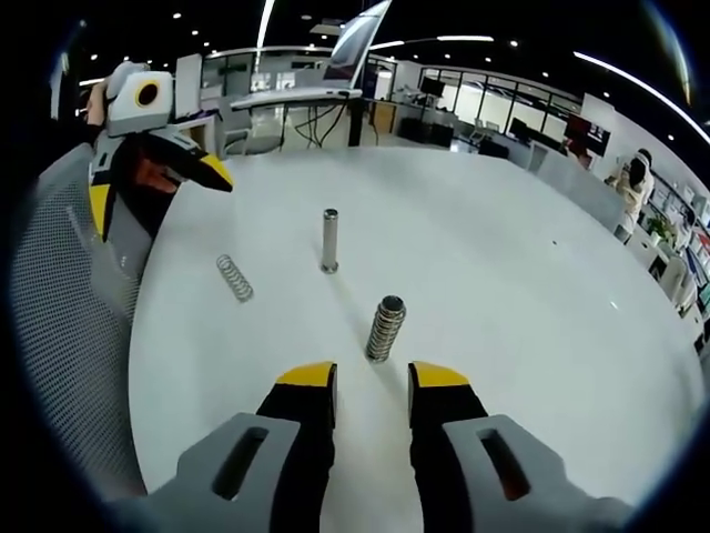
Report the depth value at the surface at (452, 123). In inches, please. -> about 172.2 inches
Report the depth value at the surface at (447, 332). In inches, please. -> about 6.8 inches
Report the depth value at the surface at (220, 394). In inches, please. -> about 4.3 inches
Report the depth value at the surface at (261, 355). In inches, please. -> about 5.5 inches
